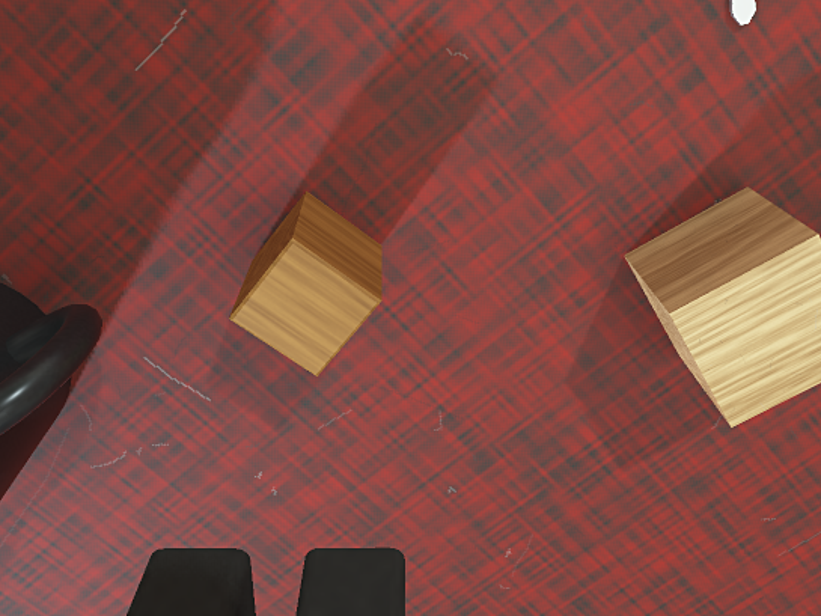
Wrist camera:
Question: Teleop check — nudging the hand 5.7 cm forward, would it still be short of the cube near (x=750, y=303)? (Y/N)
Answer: Y

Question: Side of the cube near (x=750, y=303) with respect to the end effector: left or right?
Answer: The cube near (x=750, y=303)? right.

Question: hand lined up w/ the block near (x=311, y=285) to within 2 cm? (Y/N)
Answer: Y

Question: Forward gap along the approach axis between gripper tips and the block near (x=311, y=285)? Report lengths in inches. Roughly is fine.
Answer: Looks like 4 in.

